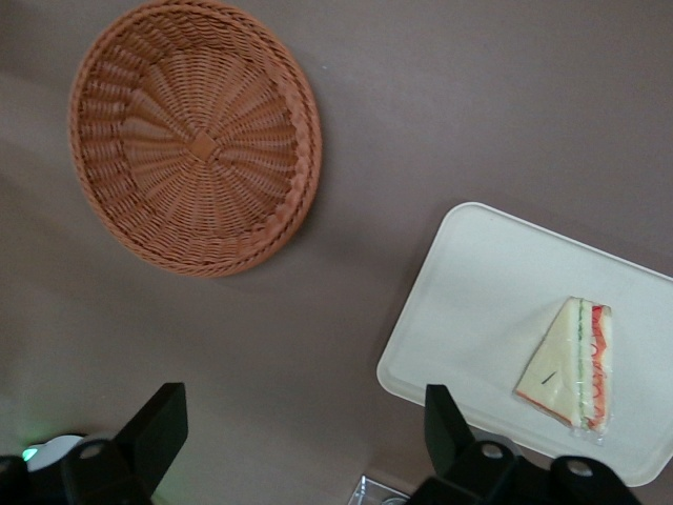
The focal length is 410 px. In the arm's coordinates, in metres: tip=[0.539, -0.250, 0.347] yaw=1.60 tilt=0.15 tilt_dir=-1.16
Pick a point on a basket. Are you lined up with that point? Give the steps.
Basket: pixel (197, 142)
Spot straight below the gripper: (367, 238)
Offset right in the image ≈ -0.199 m
Offset up in the image ≈ 0.116 m
Image right, in the arm's axes = (cos(yaw), sin(yaw)) = (cos(1.60), sin(1.60)) = (-0.029, 1.000)
Image up, in the arm's axes = (-sin(yaw), cos(yaw)) = (-1.000, -0.029)
Move = offset right × image right + offset up × image up = -0.199 × (-0.029, 1.000) + 0.116 × (-1.000, -0.029) = (-0.110, -0.202) m
Goal = tip + move = (0.539, -0.250) + (-0.110, -0.202) = (0.429, -0.452) m
Distance to move = √((-0.110)² + (-0.202)²) = 0.230 m
Lined up (within 0.02 m)? 0.230 ≥ 0.02, so no
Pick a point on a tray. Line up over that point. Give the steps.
Tray: pixel (498, 274)
Spot straight below the gripper: (367, 238)
Offset right in the image ≈ 0.156 m
Offset up in the image ≈ -0.042 m
Image right, in the arm's axes = (cos(yaw), sin(yaw)) = (cos(1.60), sin(1.60)) = (-0.029, 1.000)
Image up, in the arm's axes = (-sin(yaw), cos(yaw)) = (-1.000, -0.029)
Move = offset right × image right + offset up × image up = 0.156 × (-0.029, 1.000) + (-0.042) × (-1.000, -0.029) = (0.037, 0.157) m
Goal = tip + move = (0.539, -0.250) + (0.037, 0.157) = (0.576, -0.093) m
Distance to move = √(0.037² + 0.157²) = 0.161 m
Lined up to begin with (within 0.02 m)? 0.161 ≥ 0.02, so no
